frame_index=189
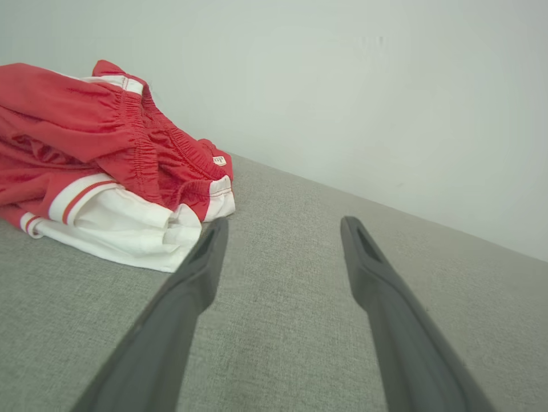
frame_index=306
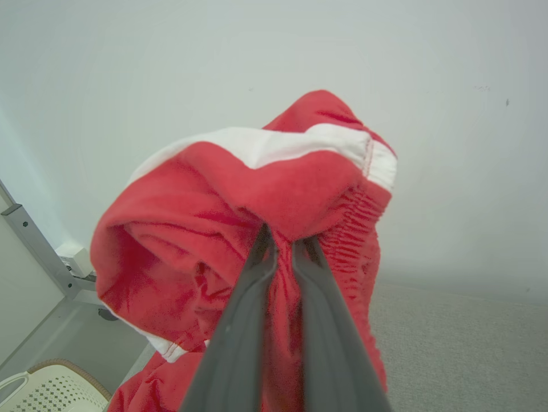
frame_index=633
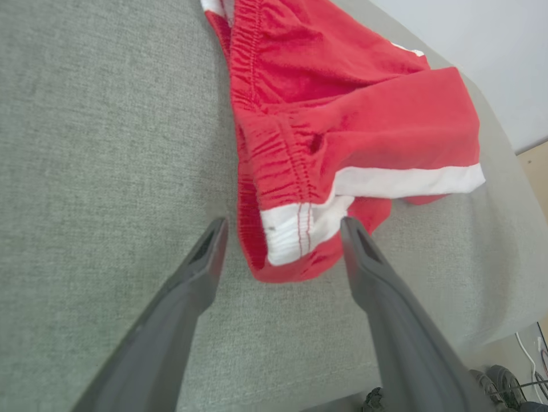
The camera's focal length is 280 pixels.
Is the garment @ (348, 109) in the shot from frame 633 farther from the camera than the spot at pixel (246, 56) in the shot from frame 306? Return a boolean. false
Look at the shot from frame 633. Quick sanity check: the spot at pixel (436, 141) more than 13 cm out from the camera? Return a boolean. true
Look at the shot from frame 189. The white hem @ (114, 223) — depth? 21.7 cm
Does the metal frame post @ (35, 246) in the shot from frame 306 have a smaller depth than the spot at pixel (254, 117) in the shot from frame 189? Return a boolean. false
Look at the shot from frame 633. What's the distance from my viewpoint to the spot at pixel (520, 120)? 97.5 cm
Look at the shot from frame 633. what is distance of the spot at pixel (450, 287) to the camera 24.6 cm
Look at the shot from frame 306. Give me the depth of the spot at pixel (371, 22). 35.6 cm
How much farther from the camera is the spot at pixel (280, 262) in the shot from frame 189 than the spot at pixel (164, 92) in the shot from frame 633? 11.7 cm
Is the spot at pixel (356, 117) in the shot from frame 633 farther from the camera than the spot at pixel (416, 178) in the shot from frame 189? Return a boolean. false
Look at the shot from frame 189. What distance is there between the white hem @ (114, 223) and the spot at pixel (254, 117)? 43.9 cm
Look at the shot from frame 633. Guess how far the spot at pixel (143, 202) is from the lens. 12.7 cm
